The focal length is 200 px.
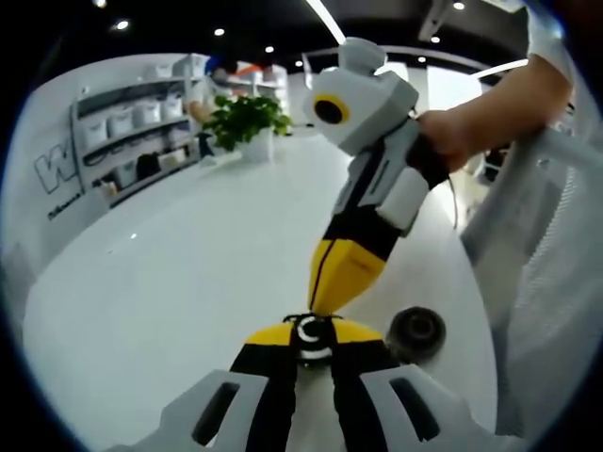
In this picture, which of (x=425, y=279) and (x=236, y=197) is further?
(x=236, y=197)

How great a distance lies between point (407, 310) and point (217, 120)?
838mm

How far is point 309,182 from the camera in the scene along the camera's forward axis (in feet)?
1.442

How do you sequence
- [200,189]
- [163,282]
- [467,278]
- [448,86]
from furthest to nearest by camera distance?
[448,86]
[200,189]
[163,282]
[467,278]

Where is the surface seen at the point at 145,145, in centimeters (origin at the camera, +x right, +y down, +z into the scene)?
(-210.8, -111.4, 176.9)

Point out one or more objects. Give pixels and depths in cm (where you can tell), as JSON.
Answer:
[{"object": "thin black rubber ring", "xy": [323, 317]}, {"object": "wheel", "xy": [310, 333], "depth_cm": 11.5}]

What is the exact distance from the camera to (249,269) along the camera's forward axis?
0.206 m

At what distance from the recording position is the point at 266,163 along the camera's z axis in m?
0.692

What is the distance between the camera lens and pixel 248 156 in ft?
2.504

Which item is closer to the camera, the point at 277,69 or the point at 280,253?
the point at 280,253

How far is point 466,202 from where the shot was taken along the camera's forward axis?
1.884 meters

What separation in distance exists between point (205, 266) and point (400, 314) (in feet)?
0.686

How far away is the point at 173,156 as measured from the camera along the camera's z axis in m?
1.928

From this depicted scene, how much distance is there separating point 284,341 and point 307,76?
215.2 cm

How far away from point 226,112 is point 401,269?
792mm

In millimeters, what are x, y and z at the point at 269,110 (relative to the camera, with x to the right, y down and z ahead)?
(-144, -451, 641)

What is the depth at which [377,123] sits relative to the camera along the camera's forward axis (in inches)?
4.65

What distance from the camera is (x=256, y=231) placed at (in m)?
0.276
